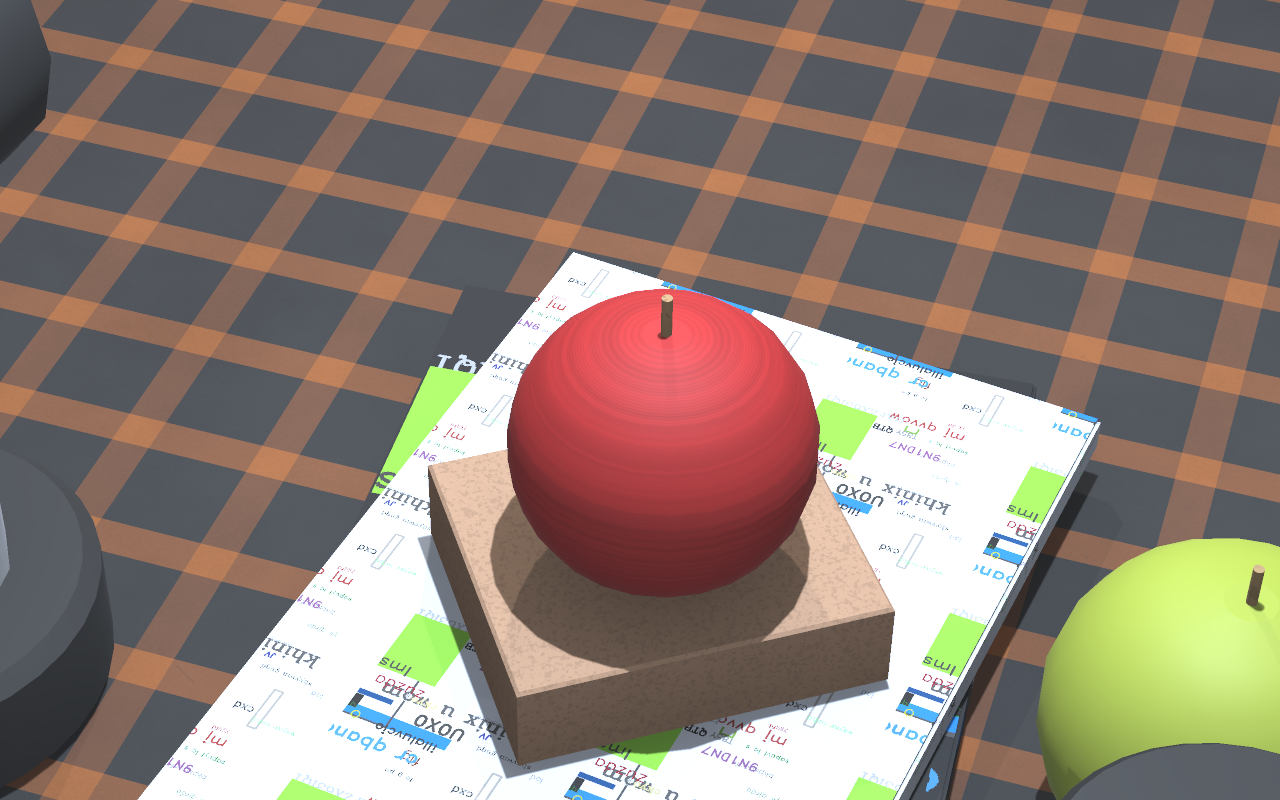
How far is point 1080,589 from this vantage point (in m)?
0.721

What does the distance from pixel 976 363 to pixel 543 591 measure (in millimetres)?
182

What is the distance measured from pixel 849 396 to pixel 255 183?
0.205m

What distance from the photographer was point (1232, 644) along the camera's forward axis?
605mm

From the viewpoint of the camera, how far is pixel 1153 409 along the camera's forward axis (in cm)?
77.2

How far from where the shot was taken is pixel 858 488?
718 millimetres

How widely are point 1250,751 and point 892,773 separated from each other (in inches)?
5.85

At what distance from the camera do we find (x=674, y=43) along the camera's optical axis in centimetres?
89.7

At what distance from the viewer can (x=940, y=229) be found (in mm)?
829

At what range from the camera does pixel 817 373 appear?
2.461 feet

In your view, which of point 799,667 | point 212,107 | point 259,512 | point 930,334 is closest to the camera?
point 799,667

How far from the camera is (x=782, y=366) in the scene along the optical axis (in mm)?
629

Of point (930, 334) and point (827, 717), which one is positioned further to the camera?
point (930, 334)

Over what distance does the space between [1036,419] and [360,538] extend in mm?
178

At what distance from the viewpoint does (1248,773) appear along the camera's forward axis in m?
0.507

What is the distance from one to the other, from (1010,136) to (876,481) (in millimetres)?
183

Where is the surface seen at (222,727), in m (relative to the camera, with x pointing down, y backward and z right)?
(0.076, -0.656, -0.096)

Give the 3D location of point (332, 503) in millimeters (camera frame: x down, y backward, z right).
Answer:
(27, -741, -80)

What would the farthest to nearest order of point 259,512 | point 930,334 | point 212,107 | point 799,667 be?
point 212,107, point 930,334, point 259,512, point 799,667

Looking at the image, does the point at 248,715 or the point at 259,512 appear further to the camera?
the point at 259,512

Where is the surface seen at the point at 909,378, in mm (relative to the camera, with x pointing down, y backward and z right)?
(-6, -749, 71)

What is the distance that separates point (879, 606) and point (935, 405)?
0.335ft

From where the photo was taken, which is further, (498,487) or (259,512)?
(259,512)
